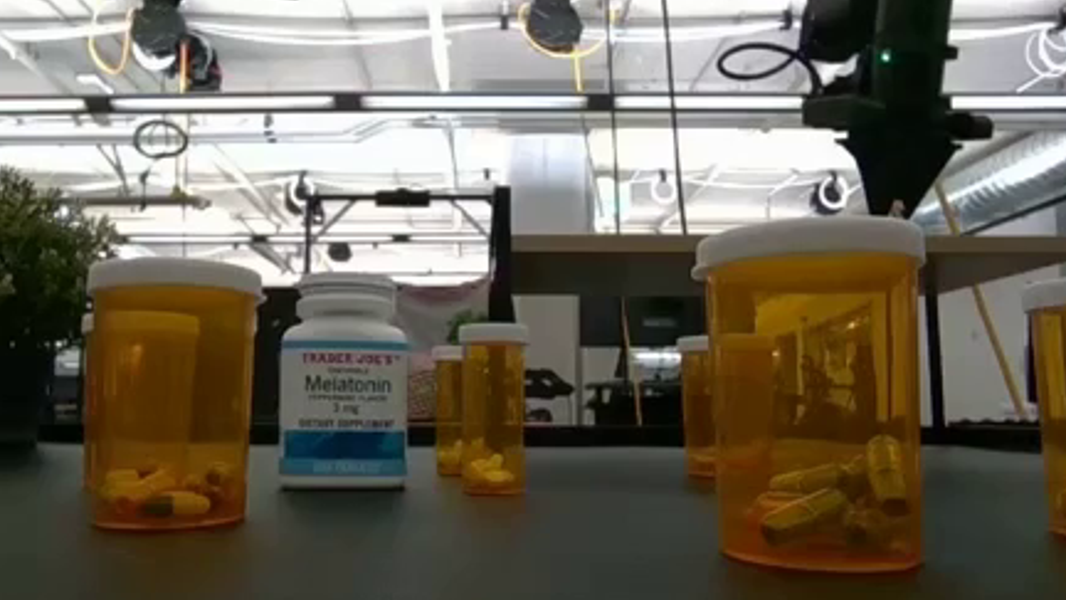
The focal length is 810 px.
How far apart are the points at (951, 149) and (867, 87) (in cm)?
8.7
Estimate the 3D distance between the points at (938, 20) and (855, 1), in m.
0.078
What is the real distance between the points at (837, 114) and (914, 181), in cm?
11.8
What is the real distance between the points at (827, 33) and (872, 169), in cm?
14.3
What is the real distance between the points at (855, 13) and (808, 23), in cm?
5.0
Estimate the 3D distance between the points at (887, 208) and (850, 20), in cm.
17.1
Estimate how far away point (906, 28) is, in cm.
65.6
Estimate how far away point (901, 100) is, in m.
0.662
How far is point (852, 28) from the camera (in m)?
0.709
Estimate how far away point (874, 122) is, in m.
0.628
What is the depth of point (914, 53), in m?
0.652
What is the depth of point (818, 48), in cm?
75.8
